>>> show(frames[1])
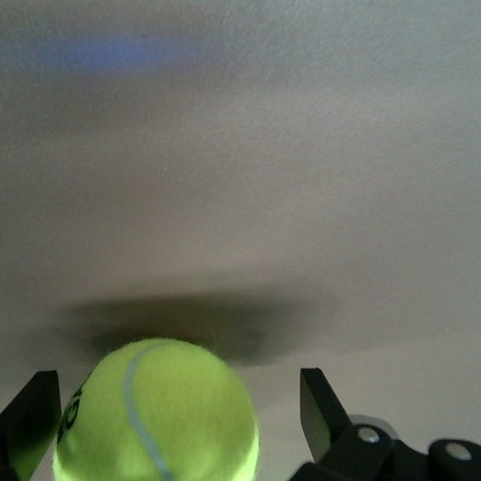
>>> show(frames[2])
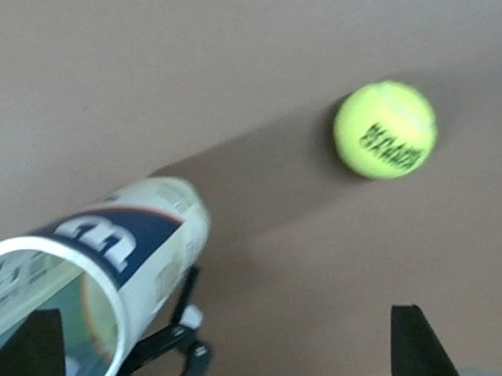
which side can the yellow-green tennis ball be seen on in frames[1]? Left
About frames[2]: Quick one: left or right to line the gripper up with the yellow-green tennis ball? Right
